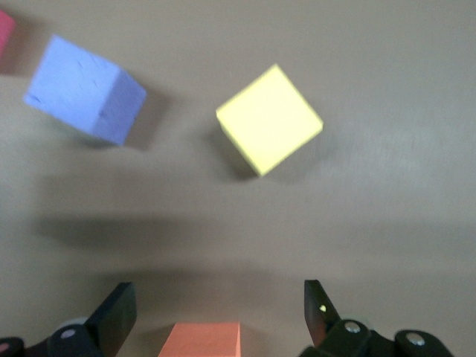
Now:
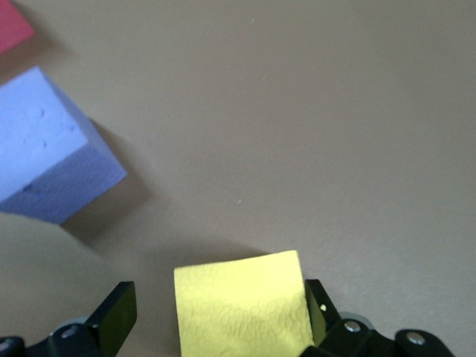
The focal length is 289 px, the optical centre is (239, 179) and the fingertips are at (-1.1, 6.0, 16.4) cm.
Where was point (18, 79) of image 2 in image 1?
[50, 50]
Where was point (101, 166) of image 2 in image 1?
[131, 88]
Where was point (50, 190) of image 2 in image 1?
[112, 114]
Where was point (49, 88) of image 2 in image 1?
[73, 46]
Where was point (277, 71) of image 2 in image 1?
out of view
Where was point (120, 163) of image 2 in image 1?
[140, 85]
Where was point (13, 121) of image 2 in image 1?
[66, 78]
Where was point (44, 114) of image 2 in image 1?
[81, 64]
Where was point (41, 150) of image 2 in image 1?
[95, 88]
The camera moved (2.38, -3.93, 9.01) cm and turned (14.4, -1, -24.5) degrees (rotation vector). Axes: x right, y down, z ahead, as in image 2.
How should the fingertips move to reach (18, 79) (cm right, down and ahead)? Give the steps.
Match in image 1: (50, 50)
Lens distortion: small
With the camera's turn undone = (50, 50) rotated by (-14.4, 1, 24.5) degrees = (124, 72)
Parallax in x = 124 - 18 = 106 px
Pixels from centre = 124 - 239 = -115 px
Depth = (focal length * move right - pixels from centre * move ahead) / parallax = (289 * 2.38 - (-115) * 9.01) / 106 = (687.82 - (-1036.15)) / 106 = 1723.97 / 106 = 16.3 cm
Right of the camera = (x - centre x) * depth / focal length = (18 - 239) * 16.3 / 289 = -12.5 cm
Down from the camera = (y - centre y) * depth / focal length = (79 - 179) * 16.3 / 289 = -5.6 cm
From the fingertips = (right, down, depth) - fingertips = (-12.5, -5.6, 16.3) - (-1.1, 6.0, 16.4) = (-11.4, -11.6, -0.1) cm
Between the fingers? no
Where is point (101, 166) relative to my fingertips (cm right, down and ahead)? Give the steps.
Match in image 1: (131, 88)
Lens distortion: small
With the camera's turn undone = (131, 88) rotated by (-14.4, 1, 24.5) degrees = (172, 129)
Parallax in x = 172 - 101 = 71 px
Pixels from centre = 172 - 239 = -67 px
Depth = (focal length * move right - pixels from centre * move ahead) / parallax = (289 * 2.38 - (-67) * 9.01) / 71 = (687.82 - (-603.67)) / 71 = 1291.49 / 71 = 18.2 cm
Right of the camera = (x - centre x) * depth / focal length = (101 - 239) * 18.2 / 289 = -8.7 cm
Down from the camera = (y - centre y) * depth / focal length = (166 - 179) * 18.2 / 289 = -0.8 cm
From the fingertips = (right, down, depth) - fingertips = (-8.7, -0.8, 18.2) - (-1.1, 6.0, 16.4) = (-7.6, -6.8, 1.8) cm
Between the fingers? no
